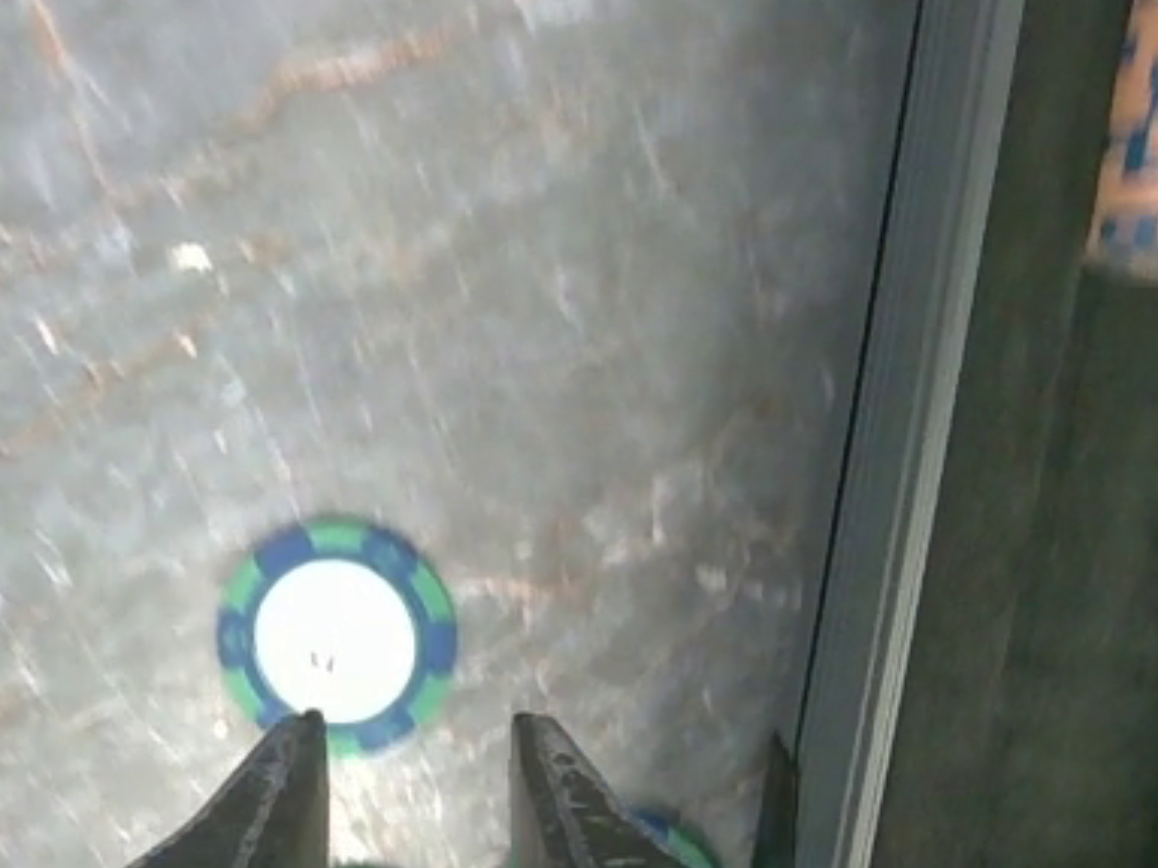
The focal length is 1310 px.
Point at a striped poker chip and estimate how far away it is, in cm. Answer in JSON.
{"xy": [337, 621], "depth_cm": 21.8}
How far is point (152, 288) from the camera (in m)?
0.211
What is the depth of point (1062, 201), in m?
0.152
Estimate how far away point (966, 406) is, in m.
0.156
